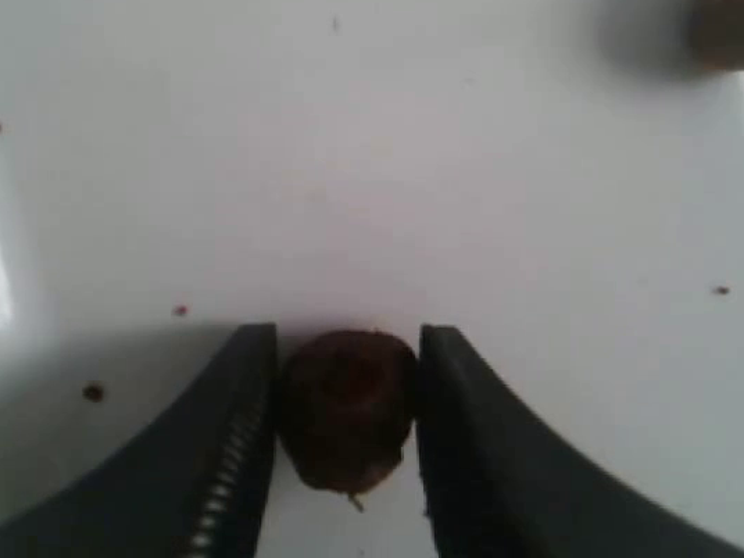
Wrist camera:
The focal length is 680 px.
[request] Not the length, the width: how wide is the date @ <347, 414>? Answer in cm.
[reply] 2.2cm
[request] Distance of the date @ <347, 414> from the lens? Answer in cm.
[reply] 10.5cm
